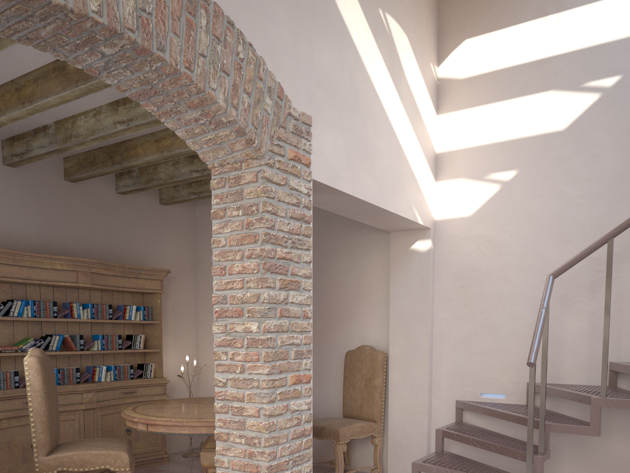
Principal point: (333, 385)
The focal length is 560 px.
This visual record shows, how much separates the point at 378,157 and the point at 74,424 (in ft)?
11.1

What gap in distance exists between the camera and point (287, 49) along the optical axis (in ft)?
9.90

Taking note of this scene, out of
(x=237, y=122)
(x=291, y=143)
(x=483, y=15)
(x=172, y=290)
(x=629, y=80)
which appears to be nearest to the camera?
(x=237, y=122)

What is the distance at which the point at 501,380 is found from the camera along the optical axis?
4.64 m

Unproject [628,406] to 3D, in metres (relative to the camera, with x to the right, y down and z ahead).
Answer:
(1.76, 0.13, 3.33)

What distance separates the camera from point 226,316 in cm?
312

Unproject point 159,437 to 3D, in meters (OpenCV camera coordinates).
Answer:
(-1.78, 0.53, 5.69)

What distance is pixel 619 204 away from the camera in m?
4.08

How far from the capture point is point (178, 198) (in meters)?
5.76

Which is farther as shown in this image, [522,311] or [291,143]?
[522,311]

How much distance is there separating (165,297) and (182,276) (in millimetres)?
345

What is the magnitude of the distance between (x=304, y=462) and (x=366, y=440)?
2096 mm

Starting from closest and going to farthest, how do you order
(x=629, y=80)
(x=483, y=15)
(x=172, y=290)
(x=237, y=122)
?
(x=237, y=122), (x=629, y=80), (x=483, y=15), (x=172, y=290)

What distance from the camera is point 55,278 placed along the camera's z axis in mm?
4701

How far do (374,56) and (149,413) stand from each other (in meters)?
2.98

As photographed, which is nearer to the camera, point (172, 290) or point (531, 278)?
point (531, 278)

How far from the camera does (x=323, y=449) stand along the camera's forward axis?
565cm

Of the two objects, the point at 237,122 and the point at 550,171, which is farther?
the point at 550,171

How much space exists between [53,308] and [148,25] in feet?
10.3

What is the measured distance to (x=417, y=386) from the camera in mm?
4953

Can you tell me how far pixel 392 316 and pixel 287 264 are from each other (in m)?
2.10

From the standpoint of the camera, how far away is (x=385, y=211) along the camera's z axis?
413 centimetres

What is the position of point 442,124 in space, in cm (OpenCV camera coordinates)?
(93, -222, 474)
